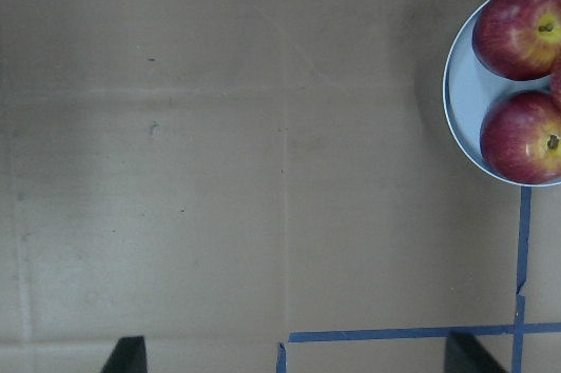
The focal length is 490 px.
### how much sideways and how much vertical for the gripper to target the apple @ (529,22)
Round it. Say it as you would aloud.
right: twenty centimetres, then up: fifteen centimetres

### Distance from the jaw tips to the apple @ (529,22) along the approach axis? Round it. Say it as you would aloud.
twenty-three centimetres

